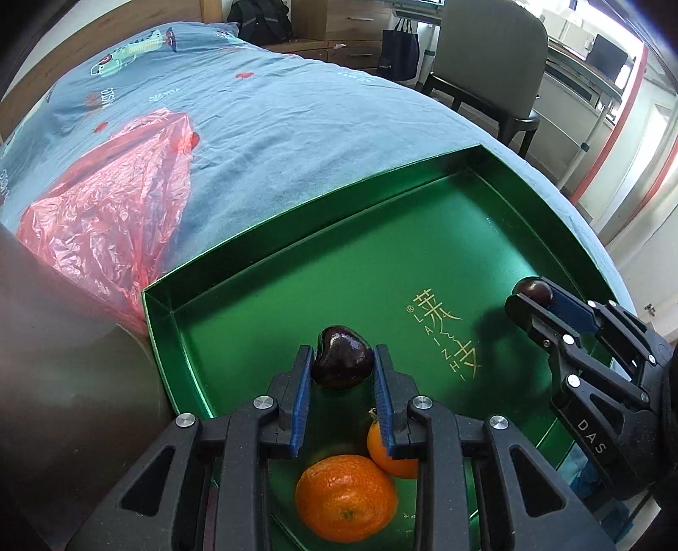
Question: How far back is the spot at pixel (454, 306) relative to the spot at pixel (262, 413), as seen by the camera, in cm?
Answer: approximately 8.7cm

Question: How far away from the viewer does the spot at pixel (418, 275) sit, in cm?
Answer: approximately 16.5cm

Question: What depth does the camera see the spot at pixel (217, 224) at, in cm?
Answer: approximately 17.6cm

Question: the spot at pixel (171, 162) or the spot at pixel (535, 387) nearer to camera
Answer: the spot at pixel (535, 387)

